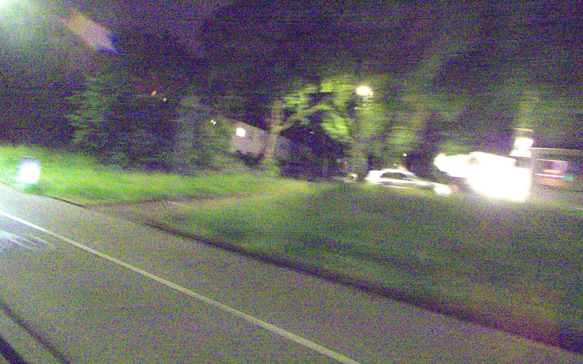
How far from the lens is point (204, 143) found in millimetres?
16880

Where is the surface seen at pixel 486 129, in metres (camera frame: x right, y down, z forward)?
(6.07, -1.58, 9.90)

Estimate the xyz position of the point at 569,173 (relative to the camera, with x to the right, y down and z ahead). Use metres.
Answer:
(13.67, -0.42, 15.58)

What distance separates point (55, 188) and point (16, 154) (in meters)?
9.40

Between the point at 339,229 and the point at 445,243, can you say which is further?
the point at 339,229

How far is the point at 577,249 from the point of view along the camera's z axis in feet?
16.3

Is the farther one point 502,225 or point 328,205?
point 328,205

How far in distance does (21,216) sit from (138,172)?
28.1ft

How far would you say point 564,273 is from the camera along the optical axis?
4.61 m

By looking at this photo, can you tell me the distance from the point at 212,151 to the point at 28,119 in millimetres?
20524

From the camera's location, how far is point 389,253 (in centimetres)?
525

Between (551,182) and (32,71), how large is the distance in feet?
160

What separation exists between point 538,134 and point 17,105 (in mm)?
43276

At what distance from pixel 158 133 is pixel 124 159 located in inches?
83.0

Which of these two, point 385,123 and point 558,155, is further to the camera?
point 558,155

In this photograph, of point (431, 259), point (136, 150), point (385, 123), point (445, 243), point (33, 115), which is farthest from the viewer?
point (33, 115)

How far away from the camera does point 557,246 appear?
5.13m

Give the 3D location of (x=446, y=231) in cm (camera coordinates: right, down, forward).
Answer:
(313, 97, 642)

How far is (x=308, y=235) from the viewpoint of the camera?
6369 millimetres

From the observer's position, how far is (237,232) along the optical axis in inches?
245

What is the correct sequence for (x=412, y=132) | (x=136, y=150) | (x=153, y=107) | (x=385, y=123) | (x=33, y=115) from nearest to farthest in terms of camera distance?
(x=385, y=123), (x=412, y=132), (x=136, y=150), (x=153, y=107), (x=33, y=115)

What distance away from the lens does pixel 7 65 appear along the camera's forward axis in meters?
34.6

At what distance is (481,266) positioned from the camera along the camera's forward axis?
4.91 m
